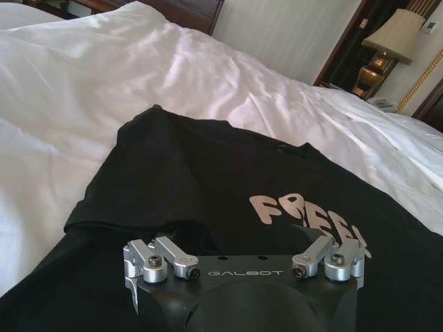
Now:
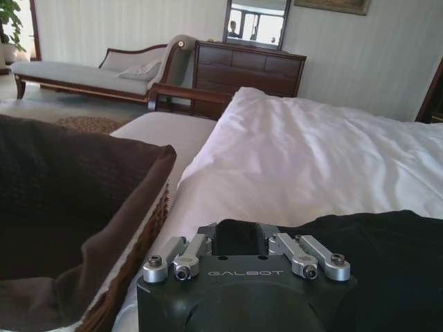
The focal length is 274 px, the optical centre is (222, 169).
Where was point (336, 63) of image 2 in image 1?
[254, 15]
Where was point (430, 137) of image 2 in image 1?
[301, 92]
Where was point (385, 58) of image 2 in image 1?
[298, 22]
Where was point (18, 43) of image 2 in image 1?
out of view
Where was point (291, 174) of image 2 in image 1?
[124, 73]
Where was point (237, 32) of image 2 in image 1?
out of view
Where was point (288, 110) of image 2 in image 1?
[178, 35]
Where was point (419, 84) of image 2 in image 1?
[320, 56]
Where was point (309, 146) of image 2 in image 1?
[170, 63]
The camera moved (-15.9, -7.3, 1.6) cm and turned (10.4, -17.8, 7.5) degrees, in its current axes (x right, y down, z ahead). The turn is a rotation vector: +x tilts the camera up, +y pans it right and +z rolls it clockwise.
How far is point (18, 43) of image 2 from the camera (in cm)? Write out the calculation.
Match in image 1: out of view, so can't triangulate
Estimated depth ≈ 396.3 cm
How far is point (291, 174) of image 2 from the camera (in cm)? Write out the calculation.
Match in image 1: (124, 73)
Lens distortion: small
Corrected for the turn = (124, 73) rotated by (-10.4, 17.8, -7.5) degrees = (208, 137)
Shift in x = 208 − 291 = -83 px
Pixels from centre = 208 − 222 = -14 px
Depth = (focal length × move right − pixels from centre × move ahead) / shift = (274 × (-15.9) − (-14) × 1.6) / (-83) = (-4356.6 − (-22.4)) / (-83) = -4334.2 / (-83) = 52.2 cm
